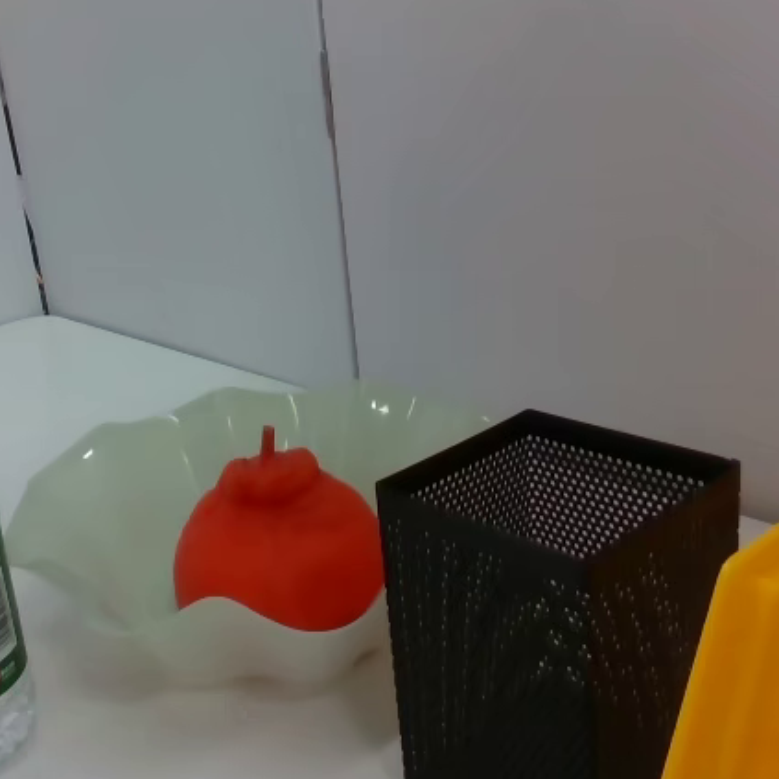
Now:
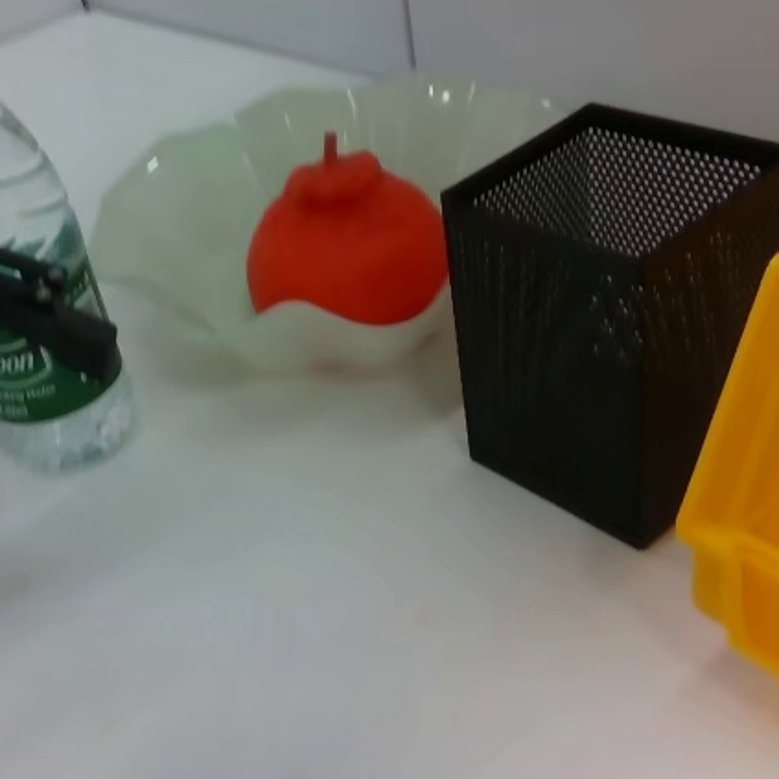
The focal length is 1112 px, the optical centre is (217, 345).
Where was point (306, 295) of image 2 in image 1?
[232, 592]
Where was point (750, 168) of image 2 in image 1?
[694, 482]
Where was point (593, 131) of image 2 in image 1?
[532, 439]
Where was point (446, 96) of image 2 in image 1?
[386, 410]
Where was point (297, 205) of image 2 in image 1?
[230, 498]
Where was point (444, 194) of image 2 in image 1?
[379, 485]
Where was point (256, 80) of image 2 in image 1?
[203, 386]
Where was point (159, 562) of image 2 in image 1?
out of view
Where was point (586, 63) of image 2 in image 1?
[525, 388]
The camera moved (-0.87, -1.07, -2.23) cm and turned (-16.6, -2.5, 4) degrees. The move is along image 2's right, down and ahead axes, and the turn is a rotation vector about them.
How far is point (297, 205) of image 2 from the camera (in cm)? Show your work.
In image 1: (230, 498)
Lens distortion: small
With the camera's turn undone = (230, 498) rotated by (16.6, 2.5, -4) degrees = (278, 171)
Disparity in y = 171 - 205 = -34 px
Pixels from centre = 171 - 345 = -174 px
Depth = (focal length * move down - pixels from centre * move ahead) / disparity = (1112 * (-1.07) - (-174) * (-2.23)) / (-34) = (-1189.84 - 388.02) / (-34) = -1577.86 / (-34) = 46.4 cm
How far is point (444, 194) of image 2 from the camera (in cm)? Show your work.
In image 1: (379, 485)
Lens distortion: small
With the camera's turn undone = (379, 485) rotated by (16.6, 2.5, -4) degrees = (429, 147)
Disparity in y = 147 - 194 = -47 px
Pixels from centre = 147 - 345 = -198 px
Depth = (focal length * move down - pixels from centre * move ahead) / disparity = (1112 * (-1.07) - (-198) * (-2.23)) / (-47) = (-1189.84 - 441.54) / (-47) = -1631.38 / (-47) = 34.7 cm
